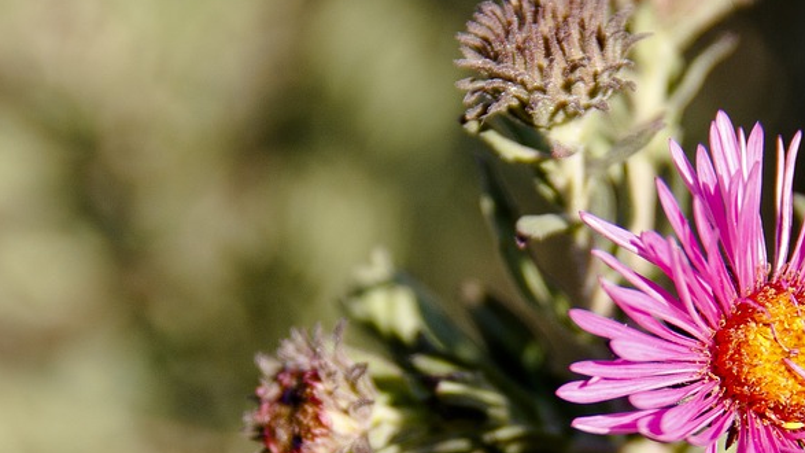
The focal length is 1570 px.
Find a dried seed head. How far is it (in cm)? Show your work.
Location: (543, 54)
Opposite edges: (457, 83), (626, 28)
Span in pixels = sqrt((626 - 457)^2 + (83 - 28)^2) = 178 px
Actual span: about 1.2 cm
Distance from the camera = focal length * actual span / span in pixels = 1570 * 1.2 / 178 = 10.6 cm
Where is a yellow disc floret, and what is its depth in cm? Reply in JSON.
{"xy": [783, 358], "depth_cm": 10.5}
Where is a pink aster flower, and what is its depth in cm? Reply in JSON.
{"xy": [798, 342], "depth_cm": 10.6}
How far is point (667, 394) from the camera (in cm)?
10.0
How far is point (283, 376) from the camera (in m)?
0.11
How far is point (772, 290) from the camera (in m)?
0.11
